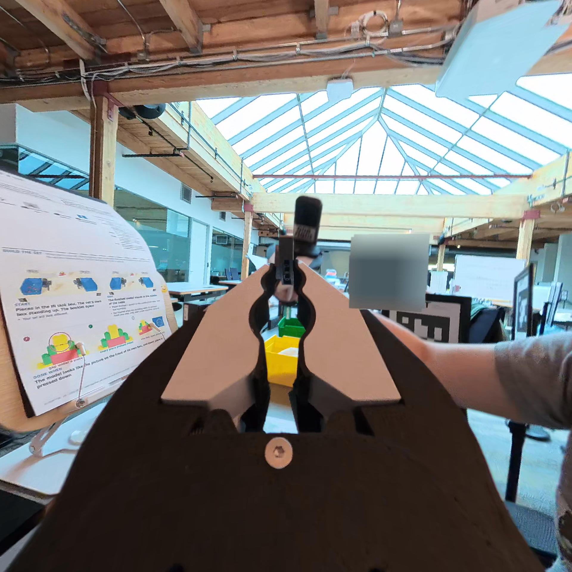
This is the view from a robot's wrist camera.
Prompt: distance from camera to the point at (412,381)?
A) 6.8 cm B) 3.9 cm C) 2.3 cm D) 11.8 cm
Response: A)

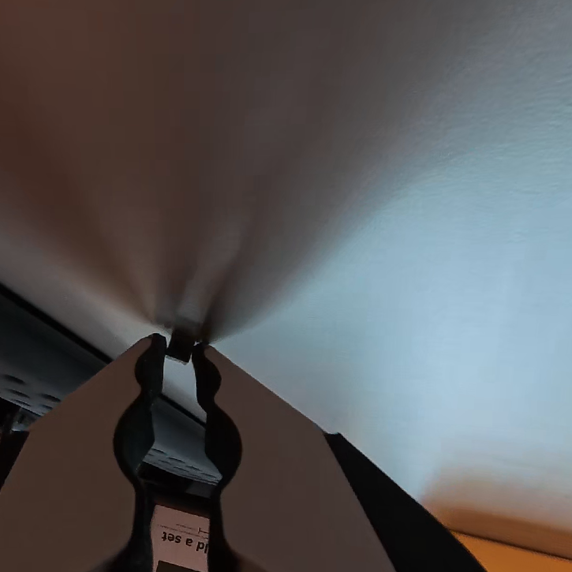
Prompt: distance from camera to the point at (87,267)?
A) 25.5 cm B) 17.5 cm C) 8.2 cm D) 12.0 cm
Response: D)

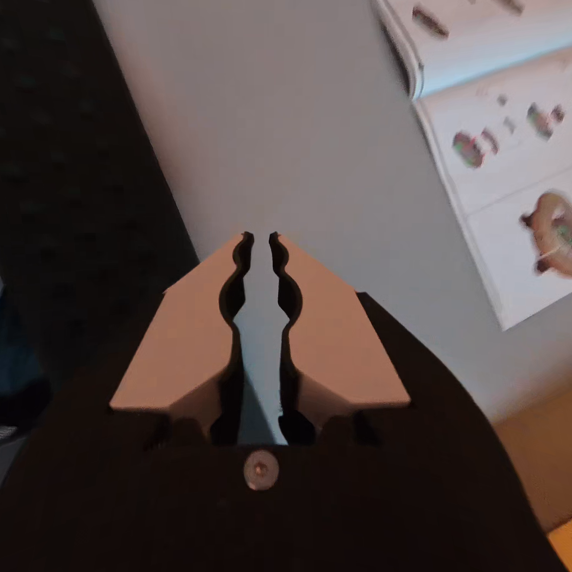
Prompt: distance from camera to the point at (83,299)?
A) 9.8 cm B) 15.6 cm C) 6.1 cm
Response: B)

